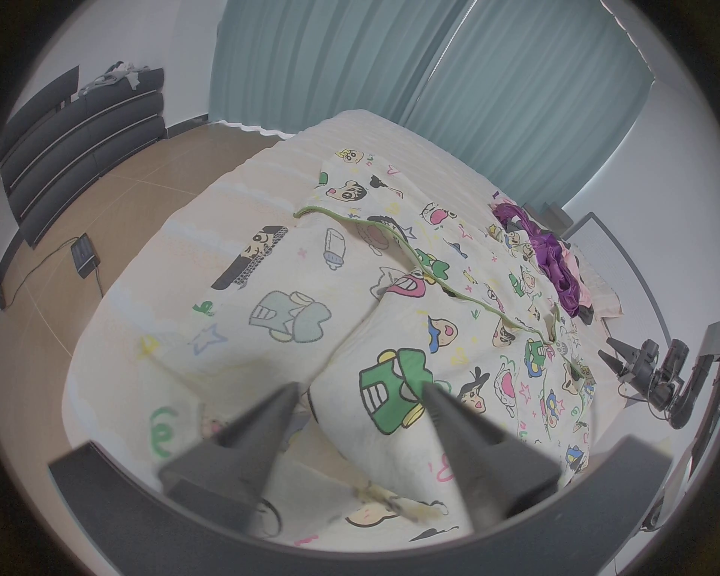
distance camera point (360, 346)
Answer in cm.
About 10.5 cm.
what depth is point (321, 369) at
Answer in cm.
Roughly 9.7 cm.
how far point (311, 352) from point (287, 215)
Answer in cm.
I get 13.4 cm.
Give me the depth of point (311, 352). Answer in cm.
10.2 cm.
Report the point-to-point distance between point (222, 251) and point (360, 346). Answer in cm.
It comes to 12.2 cm.
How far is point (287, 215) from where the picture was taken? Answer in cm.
17.4 cm.
